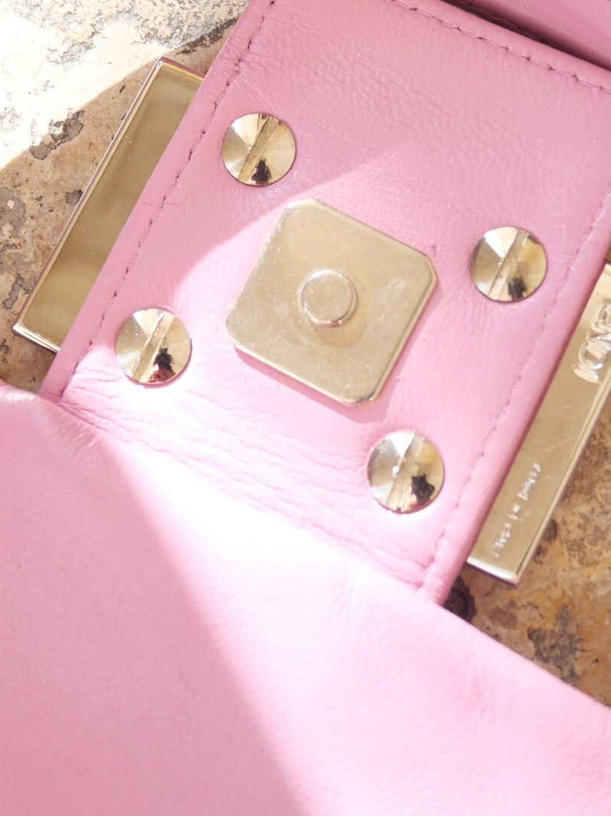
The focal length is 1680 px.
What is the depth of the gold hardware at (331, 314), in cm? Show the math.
Endpoints: (370, 226), (292, 378)
True size ~ 2.1 cm
Size in the image = sqrt((370 - 292)**2 + (378 - 226)**2) = 171 px
Depth = focal length * true size / size in the image = 1680 * 2.1 / 171 = 20.6 cm
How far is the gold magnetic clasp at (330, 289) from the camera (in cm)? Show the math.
Endpoints: (370, 226), (292, 378)
True size ~ 2.1 cm
Size in the image = sqrt((370 - 292)**2 + (378 - 226)**2) = 171 px
Depth = focal length * true size / size in the image = 1680 * 2.1 / 171 = 20.6 cm
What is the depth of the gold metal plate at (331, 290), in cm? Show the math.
Endpoints: (368, 225), (290, 377)
True size ~ 2.1 cm
Size in the image = sqrt((368 - 290)**2 + (377 - 225)**2) = 171 px
Depth = focal length * true size / size in the image = 1680 * 2.1 / 171 = 20.6 cm
